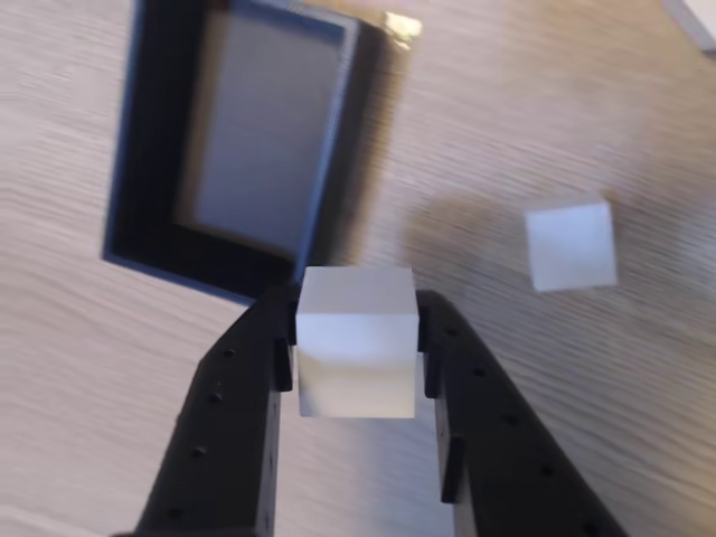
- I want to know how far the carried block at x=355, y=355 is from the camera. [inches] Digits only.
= 4.3
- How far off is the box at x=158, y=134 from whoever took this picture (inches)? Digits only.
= 6.1
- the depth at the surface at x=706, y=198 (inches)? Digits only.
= 5.9
